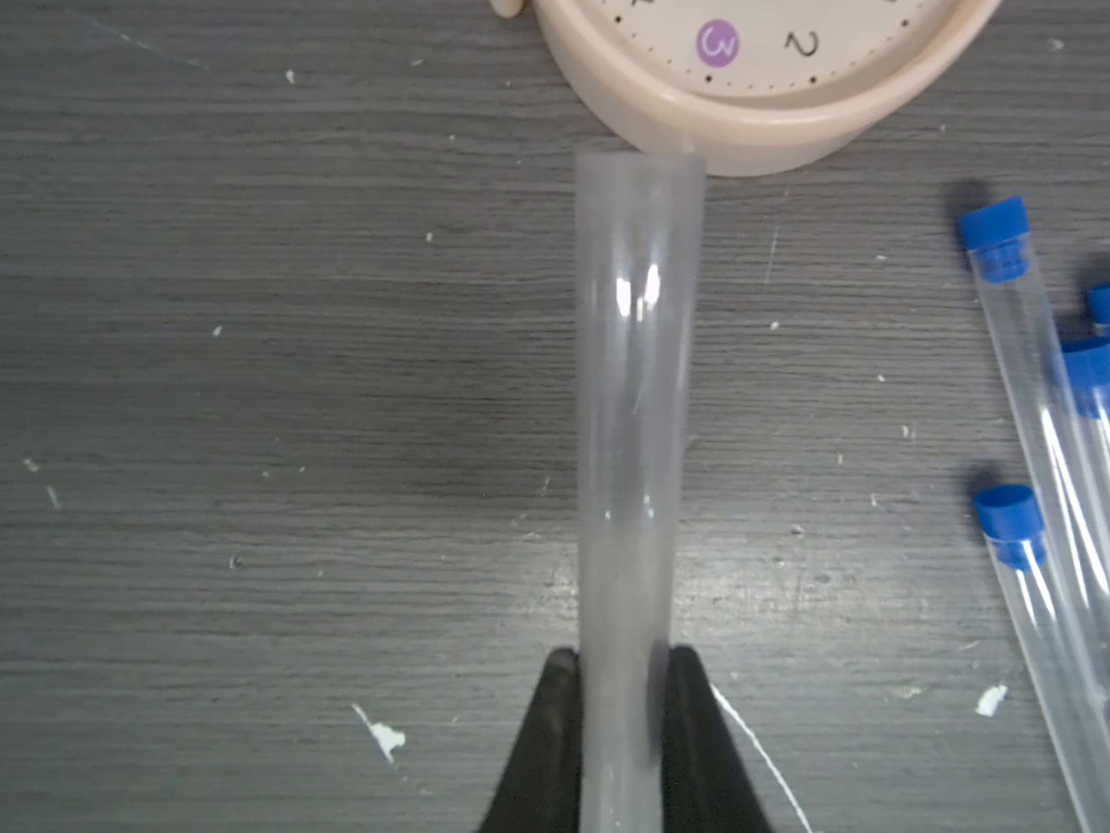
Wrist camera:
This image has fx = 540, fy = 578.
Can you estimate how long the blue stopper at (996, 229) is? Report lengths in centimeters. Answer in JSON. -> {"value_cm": 2.1}
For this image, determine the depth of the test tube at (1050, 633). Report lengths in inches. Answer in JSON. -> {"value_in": 6.6}
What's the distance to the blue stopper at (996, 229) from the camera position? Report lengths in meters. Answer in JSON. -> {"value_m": 0.147}
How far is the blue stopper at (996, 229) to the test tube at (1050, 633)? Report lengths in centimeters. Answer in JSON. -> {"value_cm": 11.9}
